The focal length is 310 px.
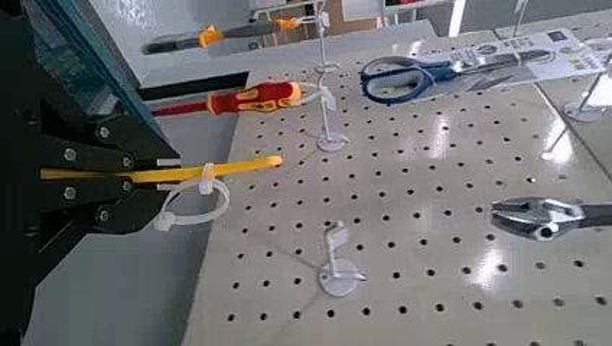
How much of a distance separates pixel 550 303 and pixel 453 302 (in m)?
0.07

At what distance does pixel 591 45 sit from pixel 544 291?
376 mm

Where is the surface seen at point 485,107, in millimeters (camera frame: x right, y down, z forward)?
(221, -84, 384)

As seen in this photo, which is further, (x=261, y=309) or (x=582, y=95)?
(x=582, y=95)

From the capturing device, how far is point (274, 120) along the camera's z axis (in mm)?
437

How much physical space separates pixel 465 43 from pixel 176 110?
0.42 m

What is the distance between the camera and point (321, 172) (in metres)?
0.36

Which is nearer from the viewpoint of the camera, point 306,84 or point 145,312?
point 145,312

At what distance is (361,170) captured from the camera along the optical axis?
1.148 feet

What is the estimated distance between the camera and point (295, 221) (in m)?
0.32

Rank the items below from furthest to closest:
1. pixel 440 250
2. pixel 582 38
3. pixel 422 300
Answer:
pixel 582 38, pixel 440 250, pixel 422 300

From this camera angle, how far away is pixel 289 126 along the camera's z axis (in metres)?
0.42

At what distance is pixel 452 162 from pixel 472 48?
120mm

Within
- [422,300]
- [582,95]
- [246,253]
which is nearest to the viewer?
[422,300]

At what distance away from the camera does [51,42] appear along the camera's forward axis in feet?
1.12

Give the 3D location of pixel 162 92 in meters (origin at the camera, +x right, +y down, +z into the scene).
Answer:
(-0.269, -0.153, 0.577)

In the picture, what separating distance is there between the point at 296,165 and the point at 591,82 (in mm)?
374

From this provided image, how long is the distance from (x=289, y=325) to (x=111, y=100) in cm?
31.6

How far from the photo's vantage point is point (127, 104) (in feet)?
0.74

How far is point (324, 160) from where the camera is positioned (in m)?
0.37

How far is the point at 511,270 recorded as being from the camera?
0.26m

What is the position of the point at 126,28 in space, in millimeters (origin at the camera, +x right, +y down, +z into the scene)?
(-311, -254, 532)
